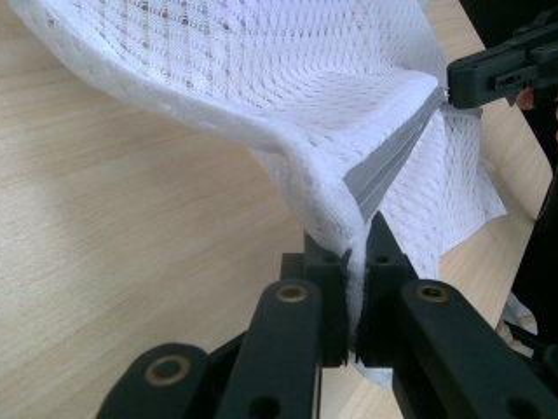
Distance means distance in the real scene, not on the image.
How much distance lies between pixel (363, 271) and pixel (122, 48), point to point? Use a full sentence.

The Euclidean distance from pixel (363, 271) to pixel (122, 48) measures 11.6 cm.

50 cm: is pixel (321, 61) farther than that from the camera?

No.

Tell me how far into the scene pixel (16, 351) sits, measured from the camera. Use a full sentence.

Pixel (16, 351) sits 10.2 cm from the camera.

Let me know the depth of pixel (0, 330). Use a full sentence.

Pixel (0, 330) has a depth from the camera of 10.1 cm.

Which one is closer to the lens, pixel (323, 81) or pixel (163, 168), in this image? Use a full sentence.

Between pixel (163, 168) and pixel (323, 81), the nearer to the camera turns out to be pixel (163, 168).

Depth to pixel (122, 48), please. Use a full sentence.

Pixel (122, 48) appears at a camera distance of 13.8 cm.

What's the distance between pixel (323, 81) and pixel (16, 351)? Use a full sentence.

The distance of pixel (323, 81) from pixel (16, 351) is about 17.0 cm.

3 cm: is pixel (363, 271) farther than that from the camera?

Yes.

